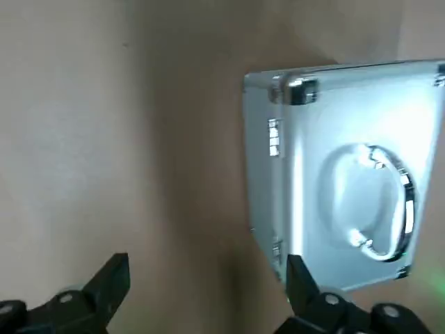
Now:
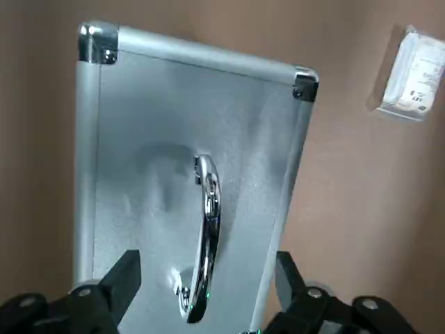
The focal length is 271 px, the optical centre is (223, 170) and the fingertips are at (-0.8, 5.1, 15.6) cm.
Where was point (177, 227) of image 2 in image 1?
[354, 200]
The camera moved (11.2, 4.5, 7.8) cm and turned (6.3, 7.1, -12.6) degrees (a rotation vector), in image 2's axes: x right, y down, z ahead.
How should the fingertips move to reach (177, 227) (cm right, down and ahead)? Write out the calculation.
Match in image 1: (354, 200)
Lens distortion: small
Corrected for the turn = (354, 200) rotated by (-6.3, -7.1, 12.6) degrees = (305, 252)
Shift in x = 305 - 177 = 128 px
Pixels from centre = 305 - 223 = 82 px
Depth = (focal length * move right - pixels from centre * move ahead) / shift = (271 * 11.2 - 82 * 7.8) / 128 = (3035.2 - 639.6) / 128 = 2395.6 / 128 = 18.7 cm
Right of the camera = (x - centre x) * depth / focal length = (177 - 223) * 18.7 / 271 = -3.2 cm
Down from the camera = (y - centre y) * depth / focal length = (227 - 170) * 18.7 / 271 = 3.9 cm
Offset = (right, down, depth) - fingertips = (-3.2, 3.9, 18.7) - (-0.8, 5.1, 15.6) = (-2.4, -1.2, 3.1) cm
Between the fingers? no
